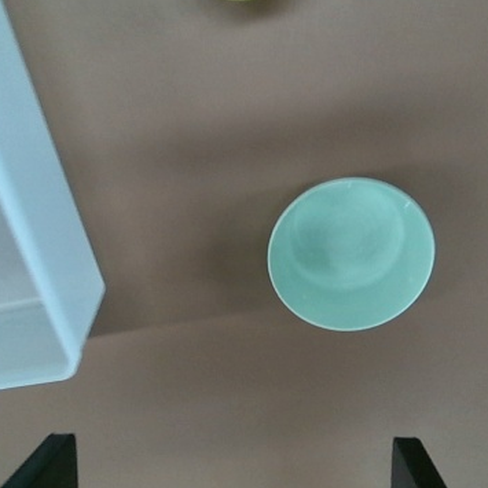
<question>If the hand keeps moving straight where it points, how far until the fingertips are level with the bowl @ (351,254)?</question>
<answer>Approximately 0.28 meters.</answer>
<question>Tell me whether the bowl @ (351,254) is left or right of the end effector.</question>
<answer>The bowl @ (351,254)? right.</answer>
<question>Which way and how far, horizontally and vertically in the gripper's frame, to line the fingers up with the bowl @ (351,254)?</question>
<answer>It's 0.08 meters to the right and 0.03 meters up in the gripper's frame.</answer>
